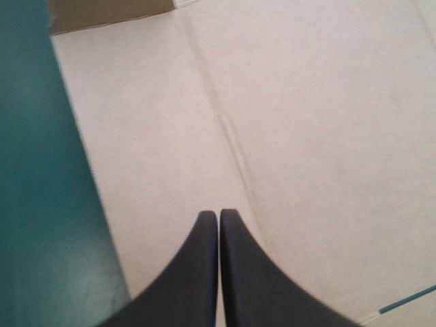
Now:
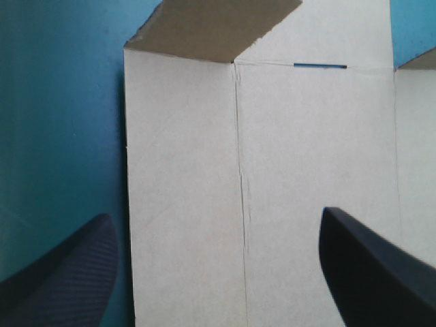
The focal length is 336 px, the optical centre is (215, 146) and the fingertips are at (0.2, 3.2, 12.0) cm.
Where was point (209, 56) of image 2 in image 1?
[143, 11]
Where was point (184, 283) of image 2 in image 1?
[176, 237]
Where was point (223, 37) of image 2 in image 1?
out of view
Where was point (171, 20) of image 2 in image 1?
out of view
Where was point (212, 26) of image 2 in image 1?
out of view
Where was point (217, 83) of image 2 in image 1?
[163, 33]
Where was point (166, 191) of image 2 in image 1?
[132, 152]
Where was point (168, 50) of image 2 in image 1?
[95, 20]
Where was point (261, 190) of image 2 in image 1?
[249, 123]
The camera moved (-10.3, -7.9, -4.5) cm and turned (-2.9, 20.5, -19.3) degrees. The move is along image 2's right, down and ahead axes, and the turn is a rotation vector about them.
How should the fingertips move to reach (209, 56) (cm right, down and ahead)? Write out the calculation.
Same point in image 1: (143, 11)
Lens distortion: small
With the camera's turn undone = (143, 11) rotated by (2.9, -20.5, 19.3) degrees = (63, -69)
Disparity in x = 63 − 209 = -146 px
Pixels from centre = 63 − 215 = -152 px
Depth = (focal length × move right − pixels from centre × move ahead) / disparity = (336 × (-10.3) − (-152) × (-4.5)) / (-146) = (-3460.8 − 684) / (-146) = -4144.8 / (-146) = 28.4 cm
Right of the camera = (x − centre x) × depth / focal length = (209 − 215) × 28.4 / 336 = -0.5 cm
Down from the camera = (y − centre y) × depth / focal length = (56 − 146) × 28.4 / 336 = -7.6 cm
Offset = (right, down, depth) − fingertips = (-0.5, -7.6, 28.4) − (0.2, 3.2, 12.0) = (-0.7, -10.8, 16.4) cm
Between the fingers? no
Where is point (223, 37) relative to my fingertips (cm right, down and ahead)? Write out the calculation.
Same point in image 1: out of view, so can't triangulate
Depth by eye ≈ 25.0 cm
Right of the camera = (x − centre x) × depth / focal length = (223 − 215) × 25.0 / 336 = 0.6 cm
Down from the camera = (y − centre y) × depth / focal length = (37 − 146) × 25.0 / 336 = -8.1 cm
Offset = (right, down, depth) − fingertips = (0.6, -8.1, 25.0) − (0.2, 3.2, 12.0) = (0.4, -11.3, 13.0) cm
Between the fingers? no
